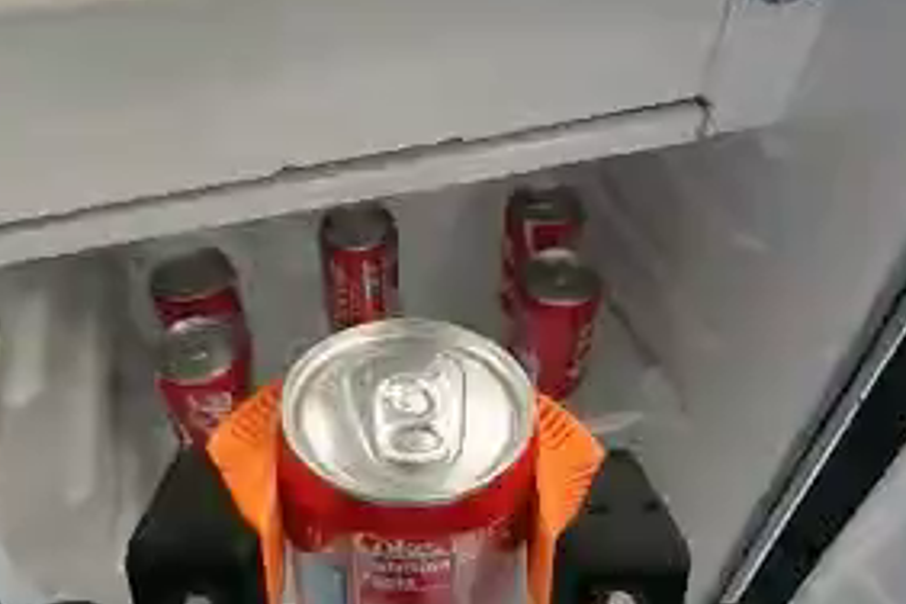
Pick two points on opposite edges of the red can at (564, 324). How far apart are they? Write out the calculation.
Physical size ~ 5.2 cm
Endpoints: (515, 320), (594, 327)
Size in pixels = sqrt((594 - 515)**2 + (327 - 320)**2) = 79 px
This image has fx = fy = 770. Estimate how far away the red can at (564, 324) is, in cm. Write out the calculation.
Depth = focal length * physical size / size in pixels = 770 * 5.2 / 79 = 50.7 cm
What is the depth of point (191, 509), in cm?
13.4
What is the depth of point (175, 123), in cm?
29.5
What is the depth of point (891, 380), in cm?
37.4
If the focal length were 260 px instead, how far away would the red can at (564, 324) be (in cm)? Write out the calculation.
Depth = focal length * physical size / size in pixels = 260 * 5.2 / 79 = 17.1 cm
